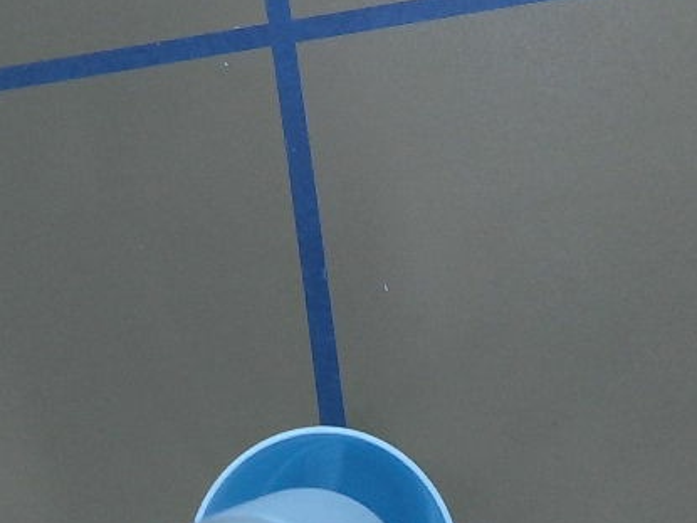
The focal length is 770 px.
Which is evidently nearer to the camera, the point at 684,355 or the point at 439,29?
the point at 684,355

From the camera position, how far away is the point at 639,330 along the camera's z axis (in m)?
0.298

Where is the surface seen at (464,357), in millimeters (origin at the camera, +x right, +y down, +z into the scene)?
(45, 37, 301)

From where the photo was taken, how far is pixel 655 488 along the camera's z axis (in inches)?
11.39

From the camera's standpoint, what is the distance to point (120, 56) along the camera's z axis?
1.076 feet

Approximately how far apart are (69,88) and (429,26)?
15.2 centimetres

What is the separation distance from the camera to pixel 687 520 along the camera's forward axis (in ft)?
0.942

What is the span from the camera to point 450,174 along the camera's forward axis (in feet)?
1.021

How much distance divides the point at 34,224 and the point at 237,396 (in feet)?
0.361

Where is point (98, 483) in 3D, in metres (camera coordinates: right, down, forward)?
(-0.098, 0.087, 0.305)

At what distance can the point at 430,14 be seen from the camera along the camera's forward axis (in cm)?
32.1

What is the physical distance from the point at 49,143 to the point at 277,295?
0.115 metres

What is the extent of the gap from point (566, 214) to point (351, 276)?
0.291 ft

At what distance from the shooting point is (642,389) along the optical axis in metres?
0.295

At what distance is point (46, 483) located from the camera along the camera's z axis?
12.06 inches

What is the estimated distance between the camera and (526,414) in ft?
0.973

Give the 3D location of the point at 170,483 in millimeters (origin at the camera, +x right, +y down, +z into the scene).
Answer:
(-69, 87, 303)

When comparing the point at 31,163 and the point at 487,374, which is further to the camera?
the point at 31,163

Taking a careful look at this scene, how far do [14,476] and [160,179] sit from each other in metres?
0.132

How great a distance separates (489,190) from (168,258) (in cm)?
13.2
